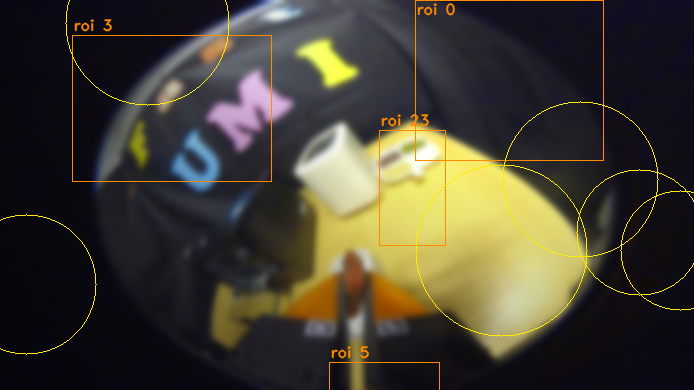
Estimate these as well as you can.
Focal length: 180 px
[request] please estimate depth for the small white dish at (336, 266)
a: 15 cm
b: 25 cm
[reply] b: 25 cm
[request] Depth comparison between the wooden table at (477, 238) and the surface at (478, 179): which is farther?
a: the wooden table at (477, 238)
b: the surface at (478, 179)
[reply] b: the surface at (478, 179)
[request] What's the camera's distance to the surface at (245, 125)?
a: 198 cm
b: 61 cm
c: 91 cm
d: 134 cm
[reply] b: 61 cm
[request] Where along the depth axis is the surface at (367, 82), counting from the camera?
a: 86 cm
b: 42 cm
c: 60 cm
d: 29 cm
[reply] c: 60 cm
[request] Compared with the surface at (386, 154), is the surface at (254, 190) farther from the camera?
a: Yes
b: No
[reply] b: No
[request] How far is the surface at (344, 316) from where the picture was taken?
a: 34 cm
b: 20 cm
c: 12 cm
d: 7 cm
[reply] d: 7 cm
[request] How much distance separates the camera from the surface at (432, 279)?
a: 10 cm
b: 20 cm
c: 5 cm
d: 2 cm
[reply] b: 20 cm
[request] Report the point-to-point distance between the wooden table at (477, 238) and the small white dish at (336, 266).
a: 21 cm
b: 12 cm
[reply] a: 21 cm
